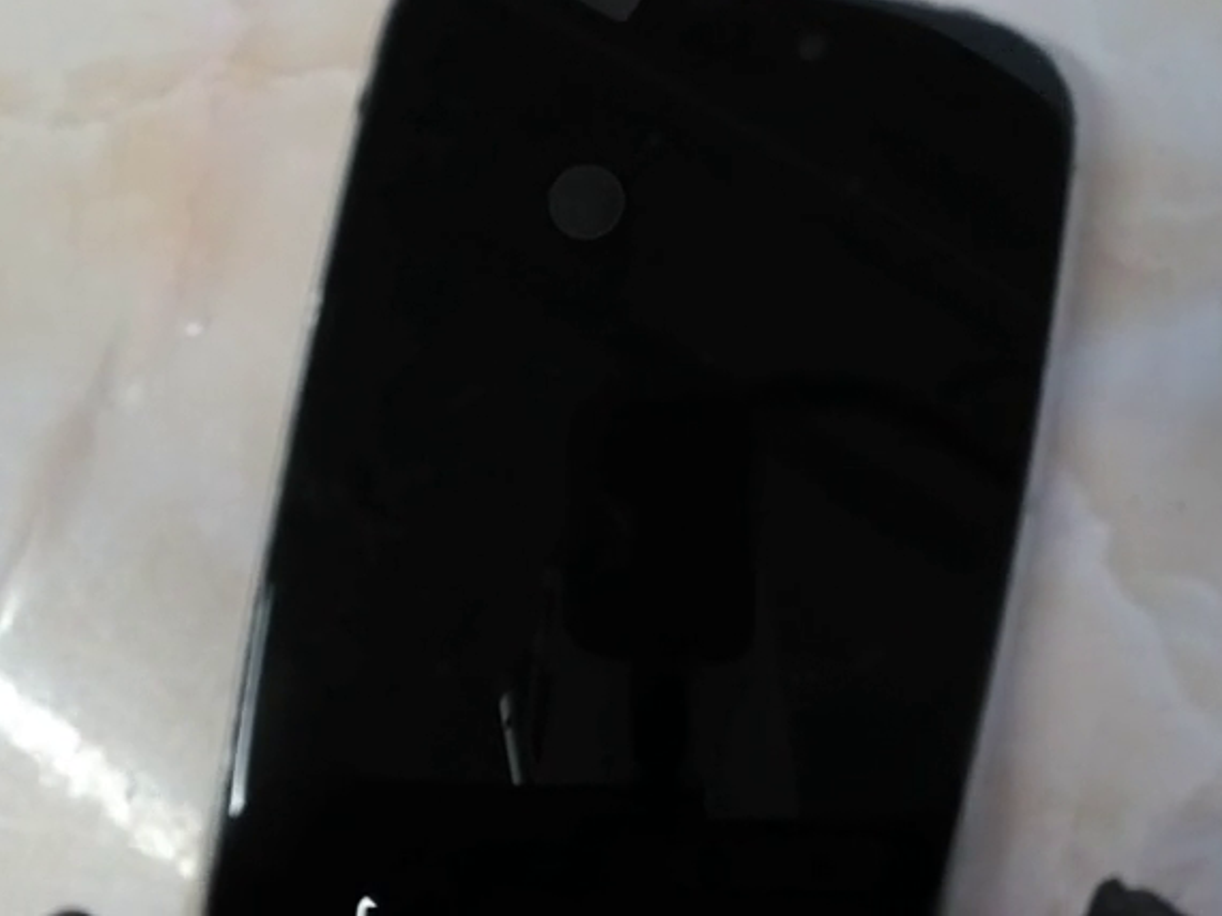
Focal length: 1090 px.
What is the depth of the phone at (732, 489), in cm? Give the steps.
Physical size ≈ 6.9 cm
Edge pixels: (297, 411), (1016, 540)
Size in the image = √((1016 - 297)² + (540 - 411)²) = 730 px
Depth = focal length · physical size / size in the image = 1090 · 6.9 / 730 = 10.3 cm
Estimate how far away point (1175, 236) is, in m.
0.109
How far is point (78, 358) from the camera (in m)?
0.114
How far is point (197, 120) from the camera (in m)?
0.116
